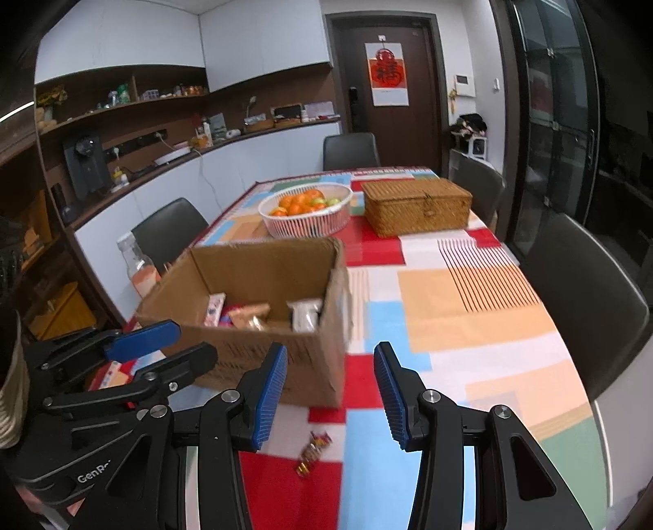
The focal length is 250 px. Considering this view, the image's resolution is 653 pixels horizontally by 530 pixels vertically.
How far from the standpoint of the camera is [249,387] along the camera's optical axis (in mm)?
85

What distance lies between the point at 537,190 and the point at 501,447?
1.924 metres

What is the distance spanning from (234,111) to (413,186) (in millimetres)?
2138

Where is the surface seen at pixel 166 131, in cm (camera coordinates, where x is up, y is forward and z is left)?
(120.2, 143.4, 131.3)

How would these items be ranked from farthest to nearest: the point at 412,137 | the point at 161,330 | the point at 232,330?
the point at 412,137 > the point at 232,330 > the point at 161,330

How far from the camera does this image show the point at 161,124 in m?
1.355

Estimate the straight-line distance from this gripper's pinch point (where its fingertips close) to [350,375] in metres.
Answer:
0.205

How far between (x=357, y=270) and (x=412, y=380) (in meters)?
0.405

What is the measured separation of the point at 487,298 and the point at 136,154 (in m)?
2.020

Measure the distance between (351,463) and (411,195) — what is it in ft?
1.723

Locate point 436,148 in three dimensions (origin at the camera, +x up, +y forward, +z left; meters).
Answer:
(1.301, 2.065, -1.040)

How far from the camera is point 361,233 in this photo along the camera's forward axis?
1.985 ft

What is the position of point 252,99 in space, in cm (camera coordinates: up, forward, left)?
(161.3, 173.2, 68.8)

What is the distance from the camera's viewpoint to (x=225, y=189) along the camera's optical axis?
1721 mm

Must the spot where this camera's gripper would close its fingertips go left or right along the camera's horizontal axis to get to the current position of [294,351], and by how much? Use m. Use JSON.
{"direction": "left", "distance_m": 0.030}

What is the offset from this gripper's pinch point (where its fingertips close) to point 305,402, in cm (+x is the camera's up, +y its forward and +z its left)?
(-10.5, 13.9, 2.9)

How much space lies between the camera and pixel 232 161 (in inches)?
70.51

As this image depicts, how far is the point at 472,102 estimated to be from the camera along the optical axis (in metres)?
1.575

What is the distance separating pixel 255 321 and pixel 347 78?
2383mm

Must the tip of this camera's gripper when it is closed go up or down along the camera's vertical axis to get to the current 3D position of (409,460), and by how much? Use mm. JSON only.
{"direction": "down", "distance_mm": 157}

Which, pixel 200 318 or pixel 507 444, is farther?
pixel 200 318

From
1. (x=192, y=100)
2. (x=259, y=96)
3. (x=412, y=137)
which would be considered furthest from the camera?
(x=412, y=137)

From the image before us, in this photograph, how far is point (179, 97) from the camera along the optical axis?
127.5cm

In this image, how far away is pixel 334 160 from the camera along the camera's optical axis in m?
1.591

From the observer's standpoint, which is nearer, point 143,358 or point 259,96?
point 143,358

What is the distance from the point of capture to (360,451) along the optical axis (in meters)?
0.230

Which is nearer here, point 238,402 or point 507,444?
point 507,444
